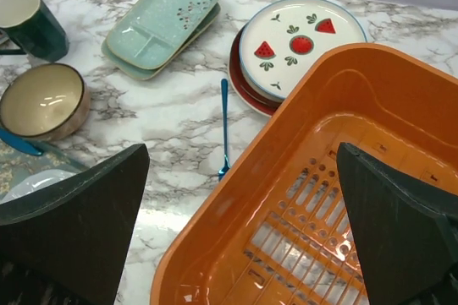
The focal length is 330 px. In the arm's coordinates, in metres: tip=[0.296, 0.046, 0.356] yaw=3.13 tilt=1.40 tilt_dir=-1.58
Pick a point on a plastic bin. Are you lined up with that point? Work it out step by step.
Plastic bin: at (267, 244)
Where the gripper would land if it went straight down: (263, 248)
Error right in the picture ≈ 0.006 m
Error up in the picture ≈ 0.005 m
Picture right, in the arm's axes = (cos(yaw), sin(yaw)) = (cos(3.13), sin(3.13)) = (-1.000, 0.012)
Picture up, in the arm's axes = (-sin(yaw), cos(yaw)) = (-0.012, -1.000)
Move = error right × picture right + error up × picture up = 0.006 × (-1.000, 0.012) + 0.005 × (-0.012, -1.000) = (-0.006, -0.005) m
Goal = tip + move = (0.296, 0.046) + (-0.006, -0.005) = (0.290, 0.041) m
Length of the move = √((-0.006)² + (-0.005)²) = 0.008 m
Lined up (within 0.02 m)? 0.008 < 0.02, so yes
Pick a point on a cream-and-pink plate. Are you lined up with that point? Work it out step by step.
Cream-and-pink plate: at (287, 37)
Where the gripper would land if it went straight down: (263, 248)
Error right in the picture ≈ 0.049 m
Error up in the picture ≈ 0.332 m
Picture right, in the arm's axes = (cos(yaw), sin(yaw)) = (cos(3.13), sin(3.13)) = (-1.000, 0.012)
Picture up, in the arm's axes = (-sin(yaw), cos(yaw)) = (-0.012, -1.000)
Move = error right × picture right + error up × picture up = 0.049 × (-1.000, 0.012) + 0.332 × (-0.012, -1.000) = (-0.053, -0.331) m
Goal = tip + move = (0.296, 0.046) + (-0.053, -0.331) = (0.243, -0.285) m
Length of the move = √((-0.053)² + (-0.331)²) = 0.335 m
Lined up (within 0.02 m)? 0.335 ≥ 0.02, so no
